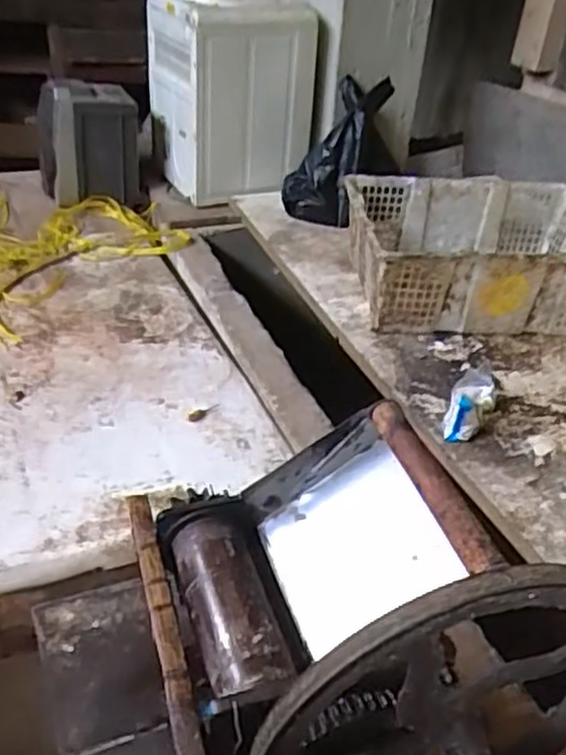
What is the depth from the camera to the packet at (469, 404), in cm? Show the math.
Opposite edges: (483, 367), (460, 442)
Physical span parallel to the image plane ≈ 11.6 cm
Apparent span = √((483 − 460)² + (442 − 367)²) = 78 px
Focal length ≈ 710 px
Distance from the camera = focal length × physical span ÷ apparent span = 710 × 11.6 ÷ 78 = 105.6 cm
